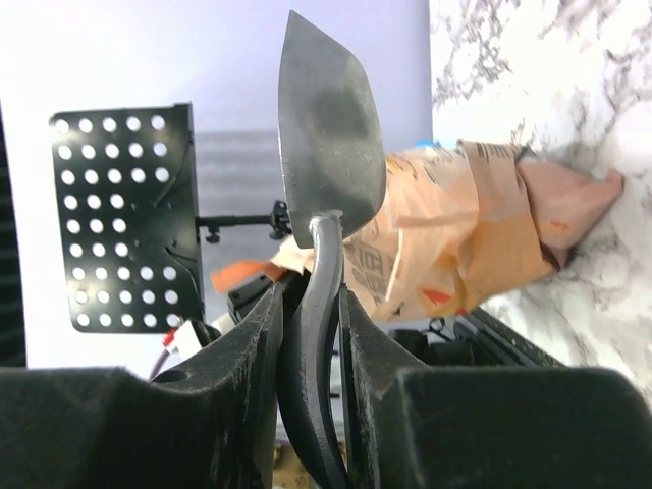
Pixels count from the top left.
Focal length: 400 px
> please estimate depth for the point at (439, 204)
around 28.9cm
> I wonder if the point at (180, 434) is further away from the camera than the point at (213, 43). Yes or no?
no
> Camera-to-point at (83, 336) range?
around 87.8cm
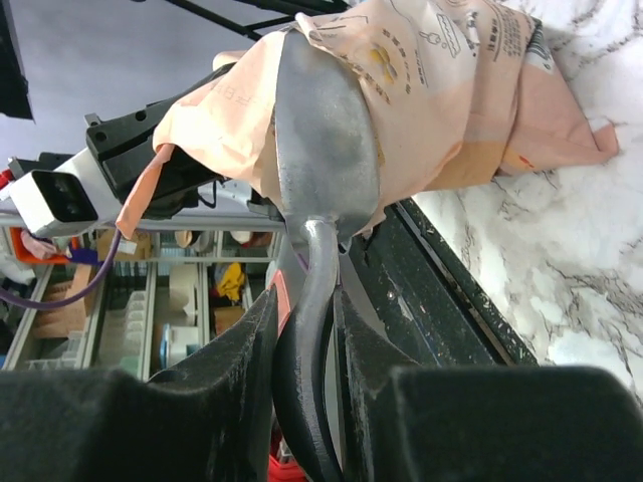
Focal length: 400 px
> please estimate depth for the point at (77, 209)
around 28.6cm
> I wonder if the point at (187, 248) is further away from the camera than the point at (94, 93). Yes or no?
yes
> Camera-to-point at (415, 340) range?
around 43.1cm
